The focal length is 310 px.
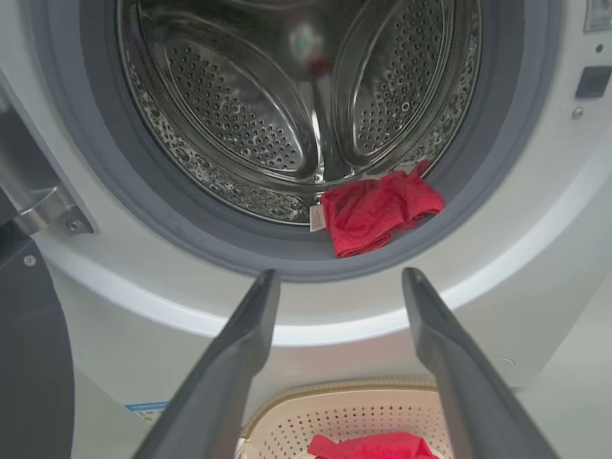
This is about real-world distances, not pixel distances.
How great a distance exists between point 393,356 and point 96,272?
0.868 ft

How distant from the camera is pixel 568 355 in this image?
1.663ft

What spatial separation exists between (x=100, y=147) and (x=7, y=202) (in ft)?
0.20

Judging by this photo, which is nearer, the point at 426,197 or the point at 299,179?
the point at 426,197

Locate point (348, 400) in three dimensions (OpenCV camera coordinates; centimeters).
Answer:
(4.5, 18.0, 32.7)

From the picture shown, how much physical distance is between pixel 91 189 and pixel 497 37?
0.997 ft

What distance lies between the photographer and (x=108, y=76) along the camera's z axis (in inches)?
8.28

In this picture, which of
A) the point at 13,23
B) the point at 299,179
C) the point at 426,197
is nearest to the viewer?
the point at 13,23

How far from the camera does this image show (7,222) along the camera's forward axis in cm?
20.2

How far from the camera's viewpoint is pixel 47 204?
8.80 inches

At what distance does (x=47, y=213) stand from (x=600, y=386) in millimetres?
757

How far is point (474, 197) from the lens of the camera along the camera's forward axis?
0.788ft

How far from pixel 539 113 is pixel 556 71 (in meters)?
0.03

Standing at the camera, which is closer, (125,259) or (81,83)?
(81,83)

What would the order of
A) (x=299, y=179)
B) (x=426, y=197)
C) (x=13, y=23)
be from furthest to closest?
1. (x=299, y=179)
2. (x=426, y=197)
3. (x=13, y=23)

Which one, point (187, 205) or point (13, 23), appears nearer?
point (13, 23)

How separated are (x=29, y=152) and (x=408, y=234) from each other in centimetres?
28.0

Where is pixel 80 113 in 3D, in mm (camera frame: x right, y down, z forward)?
(-140, -72, 202)

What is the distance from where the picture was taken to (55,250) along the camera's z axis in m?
0.25

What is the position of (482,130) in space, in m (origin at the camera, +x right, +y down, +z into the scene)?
(0.139, -0.078, 0.231)

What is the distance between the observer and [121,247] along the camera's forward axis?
0.861 ft

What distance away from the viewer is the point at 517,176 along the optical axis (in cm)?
22.9

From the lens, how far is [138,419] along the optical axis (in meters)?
0.34
